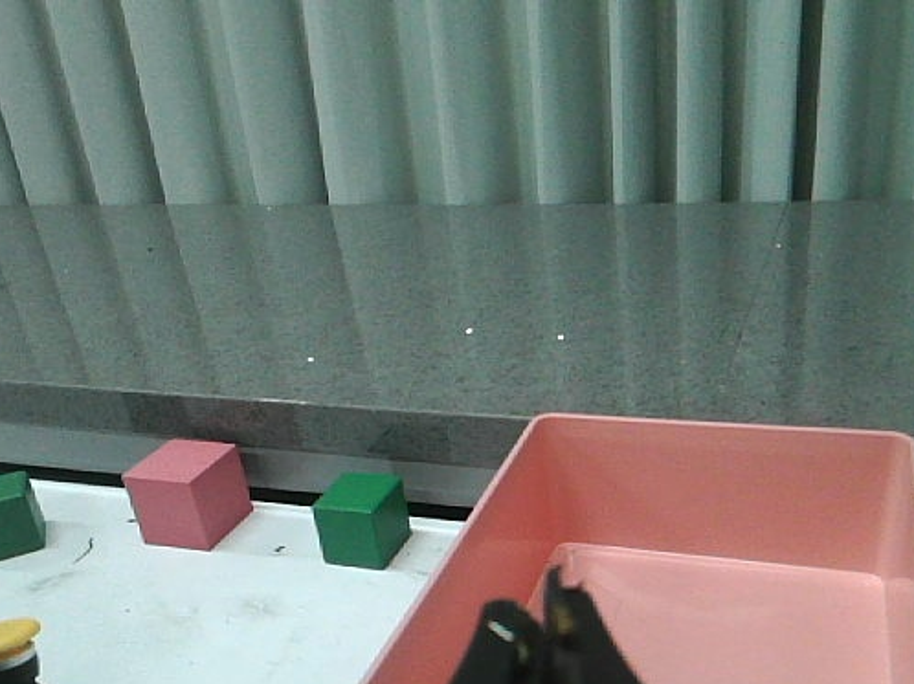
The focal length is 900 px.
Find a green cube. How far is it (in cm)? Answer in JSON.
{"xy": [364, 521], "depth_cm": 62.5}
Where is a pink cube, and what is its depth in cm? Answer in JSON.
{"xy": [188, 490], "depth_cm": 66.1}
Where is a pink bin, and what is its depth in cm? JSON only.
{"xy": [751, 558], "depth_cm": 60.5}
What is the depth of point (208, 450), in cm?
70.3
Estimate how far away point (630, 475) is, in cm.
60.4
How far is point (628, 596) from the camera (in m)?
0.58
